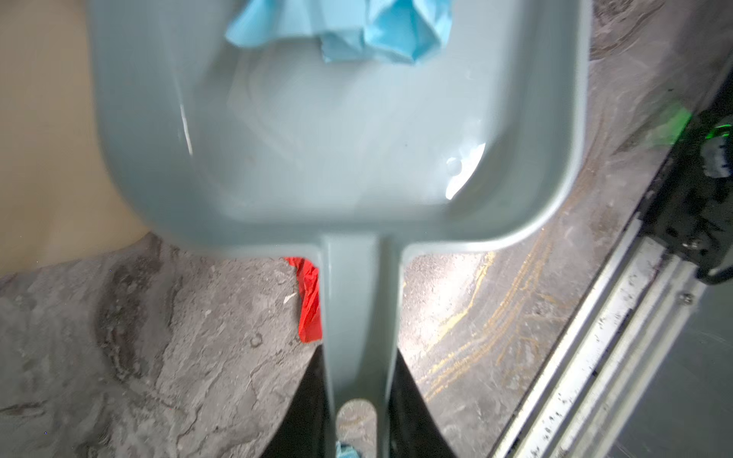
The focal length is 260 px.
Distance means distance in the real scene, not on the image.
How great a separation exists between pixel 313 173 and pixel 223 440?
0.310 meters

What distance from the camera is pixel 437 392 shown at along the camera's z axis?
0.251 meters

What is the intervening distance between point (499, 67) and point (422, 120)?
24 millimetres

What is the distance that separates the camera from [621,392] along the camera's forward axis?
246 millimetres

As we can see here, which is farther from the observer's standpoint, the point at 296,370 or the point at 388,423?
the point at 296,370

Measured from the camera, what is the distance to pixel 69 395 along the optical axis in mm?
254

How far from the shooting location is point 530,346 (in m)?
0.250

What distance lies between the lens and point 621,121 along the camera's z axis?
0.806 feet

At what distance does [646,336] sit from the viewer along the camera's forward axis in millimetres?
246

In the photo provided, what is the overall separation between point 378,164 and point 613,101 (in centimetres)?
30.9

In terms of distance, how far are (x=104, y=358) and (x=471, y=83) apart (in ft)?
1.235

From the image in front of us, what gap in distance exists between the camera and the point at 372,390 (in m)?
0.073

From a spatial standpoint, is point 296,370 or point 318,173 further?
point 296,370

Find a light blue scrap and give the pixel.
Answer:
(357, 28)

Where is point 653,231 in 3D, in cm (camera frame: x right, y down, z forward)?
(28.2, 1.5, 24.7)

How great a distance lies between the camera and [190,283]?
9.92 inches

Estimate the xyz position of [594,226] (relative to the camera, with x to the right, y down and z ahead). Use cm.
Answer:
(22.7, 1.1, 24.8)
